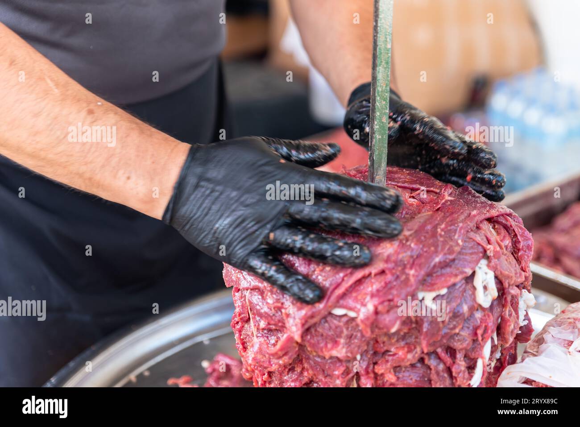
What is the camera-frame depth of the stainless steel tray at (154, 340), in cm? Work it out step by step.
Edge pixels: (45, 386), (233, 306)
Physical span across the view ≈ 22.7 cm
Span in the image = √((233 − 45)² + (386 − 306)²) = 204 px
Focal length ≈ 940 px
Distance = focal length × physical span ÷ span in the image = 940 × 22.7 ÷ 204 = 104.6 cm
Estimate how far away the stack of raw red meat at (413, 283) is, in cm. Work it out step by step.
Edge pixels: (223, 277), (530, 277)
Physical span across the view ≈ 25.9 cm
Span in the image = 530 − 223 = 307 px
Distance = focal length × physical span ÷ span in the image = 940 × 25.9 ÷ 307 = 79.3 cm
